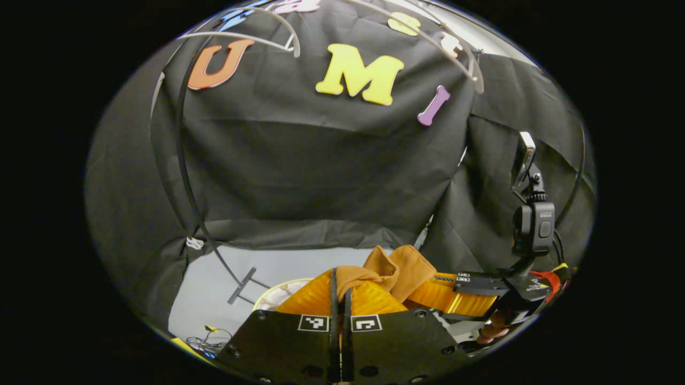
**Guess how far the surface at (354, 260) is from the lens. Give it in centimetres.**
about 105.6 centimetres

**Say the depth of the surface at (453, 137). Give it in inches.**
about 26.2 inches

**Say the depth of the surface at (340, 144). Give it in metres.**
about 0.639 metres

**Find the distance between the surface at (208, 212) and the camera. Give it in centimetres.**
about 71.4 centimetres

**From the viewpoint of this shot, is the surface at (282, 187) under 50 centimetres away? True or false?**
false

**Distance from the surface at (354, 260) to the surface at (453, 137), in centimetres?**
about 100.1 centimetres

